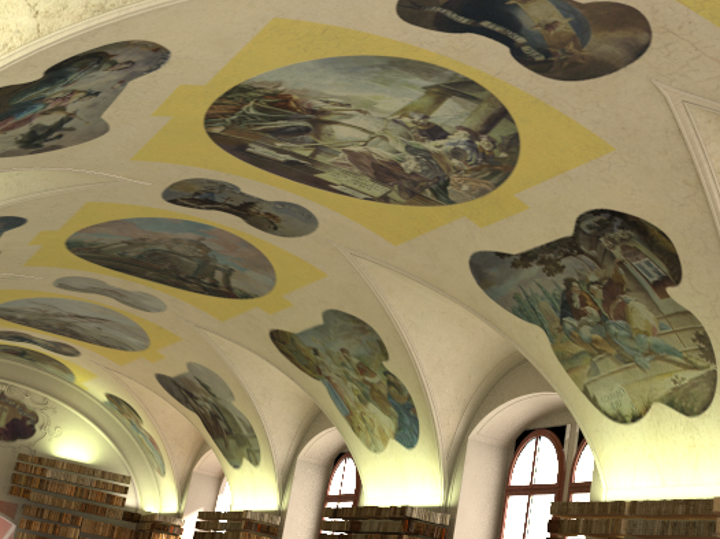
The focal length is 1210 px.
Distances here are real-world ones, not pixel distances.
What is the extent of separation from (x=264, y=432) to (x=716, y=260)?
16135 millimetres

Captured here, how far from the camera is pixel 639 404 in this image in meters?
16.8

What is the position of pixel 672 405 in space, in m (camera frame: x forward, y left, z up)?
(16.21, -4.16, -1.81)

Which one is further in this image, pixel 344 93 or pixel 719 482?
pixel 719 482

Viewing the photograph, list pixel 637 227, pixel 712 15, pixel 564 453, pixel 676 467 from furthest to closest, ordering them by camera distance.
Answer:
pixel 564 453, pixel 676 467, pixel 637 227, pixel 712 15

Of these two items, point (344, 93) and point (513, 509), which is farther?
point (513, 509)

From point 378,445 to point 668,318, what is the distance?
9507 mm

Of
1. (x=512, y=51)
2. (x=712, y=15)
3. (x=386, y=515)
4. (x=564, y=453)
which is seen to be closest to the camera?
(x=712, y=15)

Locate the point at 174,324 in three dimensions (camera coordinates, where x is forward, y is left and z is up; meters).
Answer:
(26.82, 4.11, -1.23)

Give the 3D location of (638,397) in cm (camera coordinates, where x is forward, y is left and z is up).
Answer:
(1674, -383, -176)

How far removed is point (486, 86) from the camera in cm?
1336

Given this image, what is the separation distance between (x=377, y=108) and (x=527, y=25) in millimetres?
2918

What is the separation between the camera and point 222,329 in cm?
2562

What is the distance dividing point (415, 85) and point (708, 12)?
12.0ft

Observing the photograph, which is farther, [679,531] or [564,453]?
[564,453]

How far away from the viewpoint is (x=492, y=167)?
15124 millimetres

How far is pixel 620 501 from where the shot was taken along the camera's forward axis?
1594 centimetres

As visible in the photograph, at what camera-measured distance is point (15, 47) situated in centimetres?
1104

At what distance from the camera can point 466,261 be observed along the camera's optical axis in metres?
17.7

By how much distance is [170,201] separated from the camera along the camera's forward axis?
18973 mm

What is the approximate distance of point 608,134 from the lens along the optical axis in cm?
1348

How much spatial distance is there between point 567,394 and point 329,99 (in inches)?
251

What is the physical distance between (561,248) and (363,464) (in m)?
9.96
